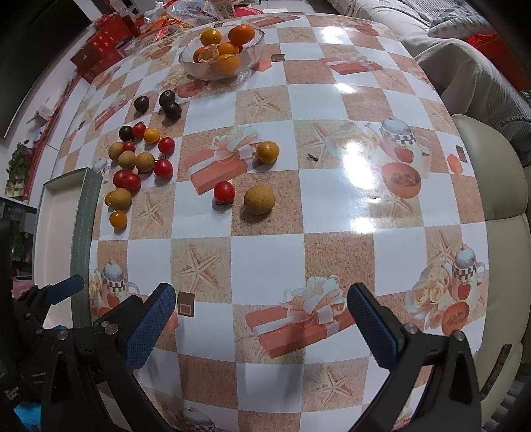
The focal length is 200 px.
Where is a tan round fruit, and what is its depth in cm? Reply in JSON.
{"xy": [259, 198], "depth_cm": 17.0}
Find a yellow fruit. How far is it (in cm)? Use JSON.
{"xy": [268, 150], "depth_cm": 18.2}
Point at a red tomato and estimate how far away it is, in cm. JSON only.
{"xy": [166, 144], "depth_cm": 20.7}
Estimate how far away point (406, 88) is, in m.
0.192
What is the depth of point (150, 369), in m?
0.177
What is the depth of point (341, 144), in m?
0.192
